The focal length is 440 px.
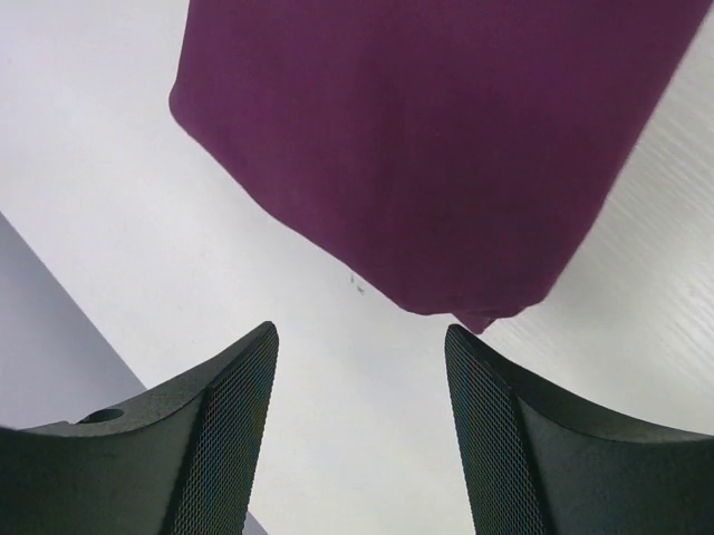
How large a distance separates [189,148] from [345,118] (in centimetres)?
18.9

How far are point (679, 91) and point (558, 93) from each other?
0.222 ft

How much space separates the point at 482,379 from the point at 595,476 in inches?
1.91

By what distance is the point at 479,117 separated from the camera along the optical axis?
15.0cm

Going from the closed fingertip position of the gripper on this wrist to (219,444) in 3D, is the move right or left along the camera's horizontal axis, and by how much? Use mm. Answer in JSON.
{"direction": "left", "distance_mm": 28}

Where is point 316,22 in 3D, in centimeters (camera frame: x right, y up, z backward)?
(-1.8, 9.1, -15.9)

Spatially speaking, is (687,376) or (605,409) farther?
(687,376)

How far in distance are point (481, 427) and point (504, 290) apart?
70mm

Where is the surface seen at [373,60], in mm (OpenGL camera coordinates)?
(3, 75, -155)

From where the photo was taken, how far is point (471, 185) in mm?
157

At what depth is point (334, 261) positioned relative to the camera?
0.907ft

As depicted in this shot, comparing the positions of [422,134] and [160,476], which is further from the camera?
[422,134]

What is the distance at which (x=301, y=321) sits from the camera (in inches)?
12.10

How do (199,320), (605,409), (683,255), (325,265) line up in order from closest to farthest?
(605,409) → (683,255) → (325,265) → (199,320)

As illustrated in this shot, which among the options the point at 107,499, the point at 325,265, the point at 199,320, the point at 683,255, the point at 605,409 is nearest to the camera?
the point at 107,499

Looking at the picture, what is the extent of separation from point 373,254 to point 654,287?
0.415 feet

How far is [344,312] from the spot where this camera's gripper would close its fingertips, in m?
0.14

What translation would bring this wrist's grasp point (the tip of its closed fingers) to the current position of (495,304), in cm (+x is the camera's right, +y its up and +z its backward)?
(5.1, 0.8, -1.5)

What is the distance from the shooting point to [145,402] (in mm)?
80

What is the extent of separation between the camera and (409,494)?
1.008 ft

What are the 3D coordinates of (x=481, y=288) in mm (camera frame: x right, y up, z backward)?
(44, -7, -164)

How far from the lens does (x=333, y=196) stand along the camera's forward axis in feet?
0.58

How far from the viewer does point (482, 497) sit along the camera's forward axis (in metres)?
0.10

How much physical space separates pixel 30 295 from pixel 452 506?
1.634ft

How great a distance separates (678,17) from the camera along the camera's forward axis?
0.12 metres

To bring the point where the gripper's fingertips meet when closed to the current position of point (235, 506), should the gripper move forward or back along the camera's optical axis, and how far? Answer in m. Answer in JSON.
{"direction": "back", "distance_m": 0.049}

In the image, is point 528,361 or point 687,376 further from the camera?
point 528,361
